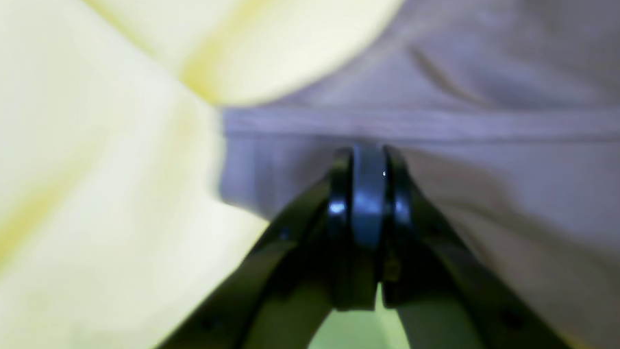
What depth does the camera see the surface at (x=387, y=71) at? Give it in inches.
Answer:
5.7 in
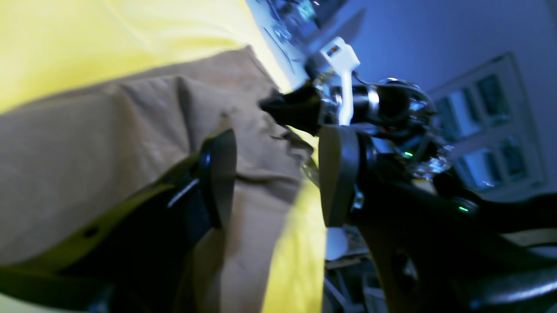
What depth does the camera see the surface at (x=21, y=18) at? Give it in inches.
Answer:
4.3 in
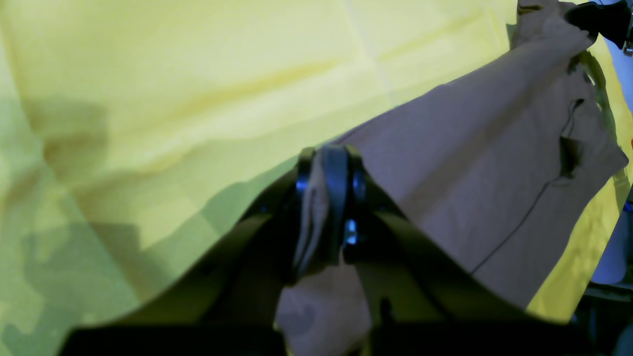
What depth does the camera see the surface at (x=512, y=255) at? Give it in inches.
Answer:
10.9 in
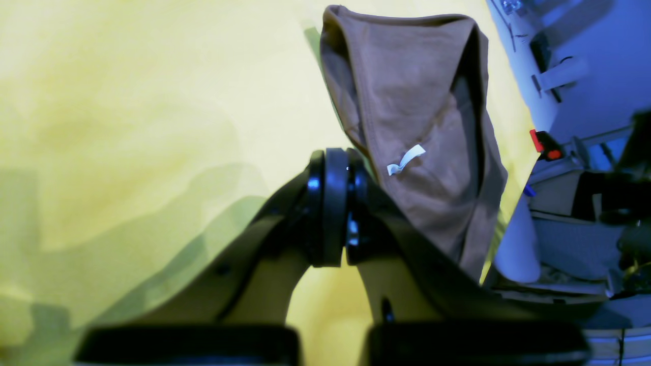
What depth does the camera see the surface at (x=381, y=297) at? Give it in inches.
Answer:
3.3 in
